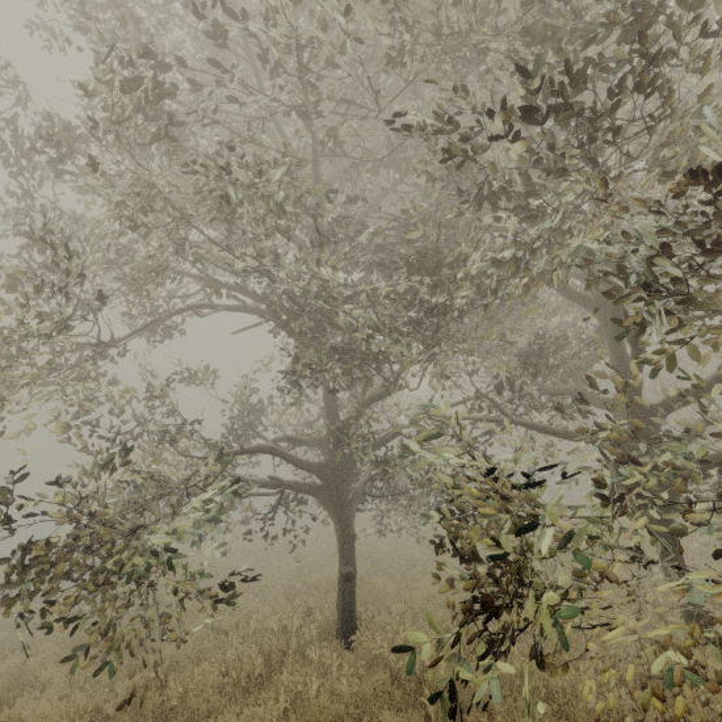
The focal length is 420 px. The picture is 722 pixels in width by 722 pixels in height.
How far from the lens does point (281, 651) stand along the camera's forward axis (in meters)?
7.48

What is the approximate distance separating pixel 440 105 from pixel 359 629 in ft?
29.3

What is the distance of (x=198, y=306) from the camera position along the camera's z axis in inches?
357

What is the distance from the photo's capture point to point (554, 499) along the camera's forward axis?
2655mm

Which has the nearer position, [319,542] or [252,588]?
[252,588]

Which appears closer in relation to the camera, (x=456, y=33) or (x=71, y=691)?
(x=456, y=33)

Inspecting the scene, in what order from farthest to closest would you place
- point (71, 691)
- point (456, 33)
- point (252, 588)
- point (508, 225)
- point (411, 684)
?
1. point (252, 588)
2. point (71, 691)
3. point (411, 684)
4. point (456, 33)
5. point (508, 225)

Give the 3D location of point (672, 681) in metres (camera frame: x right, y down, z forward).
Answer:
(1.77, 1.82, 2.47)

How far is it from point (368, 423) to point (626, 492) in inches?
217

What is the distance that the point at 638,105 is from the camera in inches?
314

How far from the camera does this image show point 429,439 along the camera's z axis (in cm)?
420

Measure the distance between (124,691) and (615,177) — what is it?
1029cm

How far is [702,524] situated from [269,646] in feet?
25.5

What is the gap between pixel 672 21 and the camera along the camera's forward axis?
3.13 meters

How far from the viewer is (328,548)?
72.3 feet

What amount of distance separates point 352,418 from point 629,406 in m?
5.60

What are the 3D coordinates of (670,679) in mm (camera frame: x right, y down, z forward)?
(1770, 1820, 2492)

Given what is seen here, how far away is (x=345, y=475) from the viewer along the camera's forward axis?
9.22 metres

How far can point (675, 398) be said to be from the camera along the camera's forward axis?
6.44m

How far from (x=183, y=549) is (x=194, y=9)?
99.9ft

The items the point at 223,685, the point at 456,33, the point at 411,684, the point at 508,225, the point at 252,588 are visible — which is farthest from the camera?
the point at 252,588

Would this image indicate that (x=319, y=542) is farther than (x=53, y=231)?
Yes

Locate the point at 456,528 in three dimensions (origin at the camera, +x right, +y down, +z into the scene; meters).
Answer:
(1.16, 2.04, 5.23)
